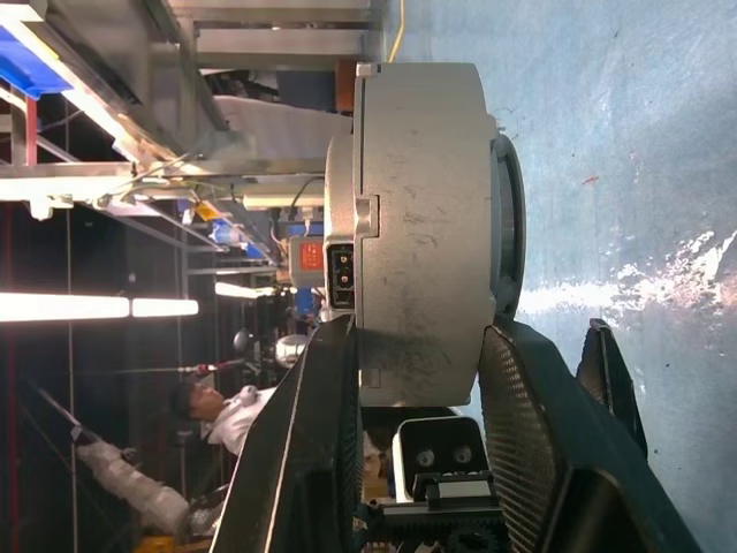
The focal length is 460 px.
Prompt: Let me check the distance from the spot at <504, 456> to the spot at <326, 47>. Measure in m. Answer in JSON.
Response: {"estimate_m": 1.036}

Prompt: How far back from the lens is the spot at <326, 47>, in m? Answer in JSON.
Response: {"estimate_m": 0.968}

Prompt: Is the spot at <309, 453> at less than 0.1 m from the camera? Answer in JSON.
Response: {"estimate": true}

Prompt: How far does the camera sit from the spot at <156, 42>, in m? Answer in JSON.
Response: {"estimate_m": 0.770}

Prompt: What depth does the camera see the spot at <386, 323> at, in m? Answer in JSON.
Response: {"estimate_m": 0.092}

